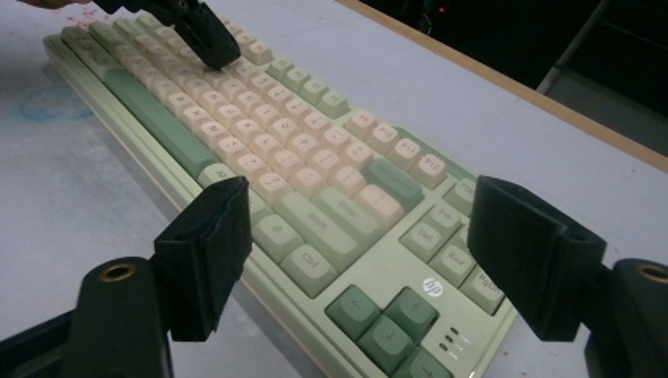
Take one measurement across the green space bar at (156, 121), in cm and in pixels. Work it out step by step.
True size ~ 1.8 cm
Edge pixels: (148, 130), (168, 110)
Size in pixels = sqrt((168 - 148)**2 + (130 - 110)**2) = 28 px
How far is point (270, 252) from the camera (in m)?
0.17
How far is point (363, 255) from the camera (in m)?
0.17
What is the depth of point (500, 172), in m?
0.29
